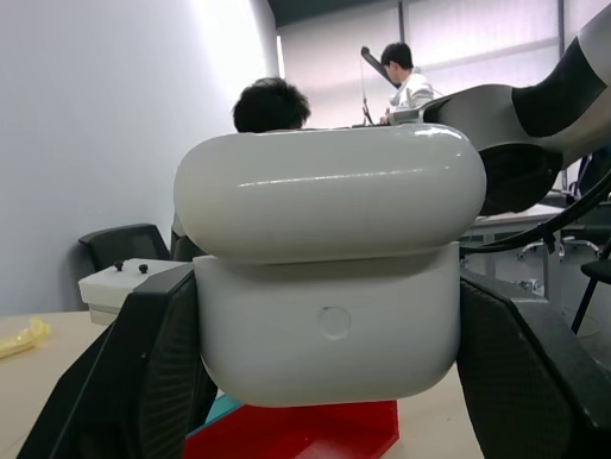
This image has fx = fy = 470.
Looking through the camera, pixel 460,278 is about 92 millimetres away.
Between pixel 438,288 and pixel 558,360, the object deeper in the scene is pixel 438,288.
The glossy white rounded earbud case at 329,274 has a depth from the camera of 86 millimetres.
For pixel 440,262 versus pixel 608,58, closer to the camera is pixel 440,262.
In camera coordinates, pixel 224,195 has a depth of 76 millimetres.
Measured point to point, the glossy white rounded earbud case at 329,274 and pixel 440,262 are 20 millimetres apart.
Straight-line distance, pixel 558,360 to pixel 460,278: 30 millimetres.
